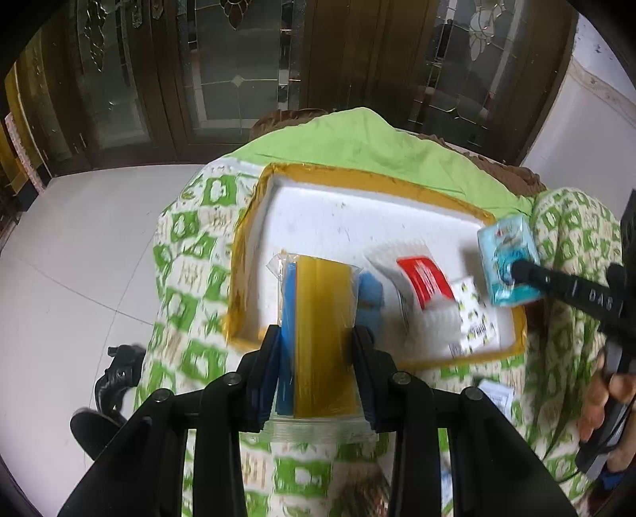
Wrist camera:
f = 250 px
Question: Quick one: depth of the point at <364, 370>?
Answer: About 8.6 cm

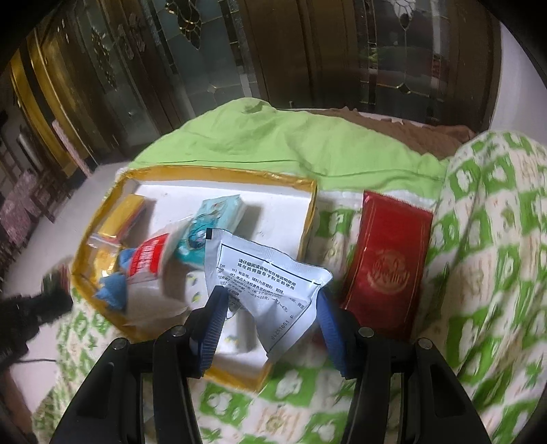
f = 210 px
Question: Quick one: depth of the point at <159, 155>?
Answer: About 29.9 cm

